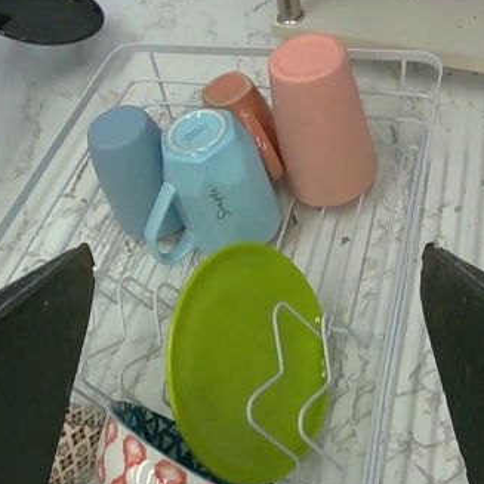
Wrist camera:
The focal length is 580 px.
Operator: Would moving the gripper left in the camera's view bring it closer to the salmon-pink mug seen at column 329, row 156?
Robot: no
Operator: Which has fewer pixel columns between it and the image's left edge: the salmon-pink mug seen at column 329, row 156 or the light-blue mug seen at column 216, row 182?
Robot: the light-blue mug
